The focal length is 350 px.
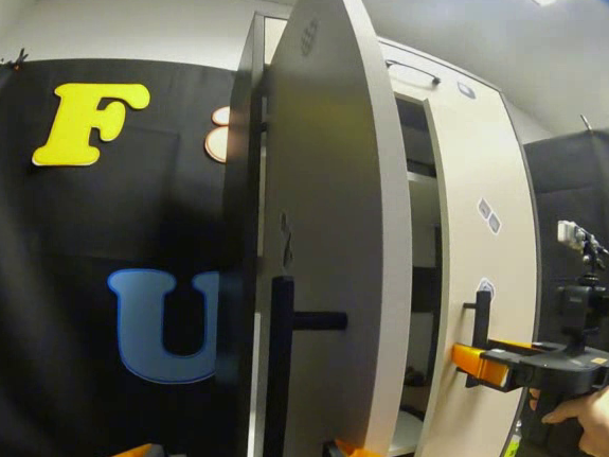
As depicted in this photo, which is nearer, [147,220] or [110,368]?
[110,368]

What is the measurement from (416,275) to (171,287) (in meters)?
0.586

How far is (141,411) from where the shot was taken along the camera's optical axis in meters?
0.613

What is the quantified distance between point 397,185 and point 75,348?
762 millimetres

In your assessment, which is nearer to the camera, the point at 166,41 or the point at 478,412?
the point at 478,412

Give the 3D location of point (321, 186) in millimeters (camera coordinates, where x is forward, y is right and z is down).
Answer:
(224, 12, -32)

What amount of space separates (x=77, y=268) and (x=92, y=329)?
162mm

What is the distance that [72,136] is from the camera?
0.686 meters

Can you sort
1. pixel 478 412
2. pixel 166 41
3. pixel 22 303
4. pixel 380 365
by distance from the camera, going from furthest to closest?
1. pixel 166 41
2. pixel 22 303
3. pixel 478 412
4. pixel 380 365

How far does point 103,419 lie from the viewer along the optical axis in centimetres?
56.1

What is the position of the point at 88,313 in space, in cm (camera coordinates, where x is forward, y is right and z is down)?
(61.9, -47.8, 20.0)

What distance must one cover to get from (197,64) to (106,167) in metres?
0.508

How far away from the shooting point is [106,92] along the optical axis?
0.758m

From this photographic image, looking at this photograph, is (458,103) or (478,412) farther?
(458,103)

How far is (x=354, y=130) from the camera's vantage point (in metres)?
0.181

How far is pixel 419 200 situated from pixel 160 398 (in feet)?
2.459

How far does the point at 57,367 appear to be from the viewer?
54.6 centimetres

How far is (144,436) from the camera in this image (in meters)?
0.595

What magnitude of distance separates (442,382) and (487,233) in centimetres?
25.3

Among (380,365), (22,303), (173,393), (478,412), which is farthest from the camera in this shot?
(173,393)

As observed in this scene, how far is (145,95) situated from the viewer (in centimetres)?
81.4

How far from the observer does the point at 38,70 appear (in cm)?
66.8

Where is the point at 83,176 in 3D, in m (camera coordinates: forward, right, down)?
(0.683, -0.515, -0.167)
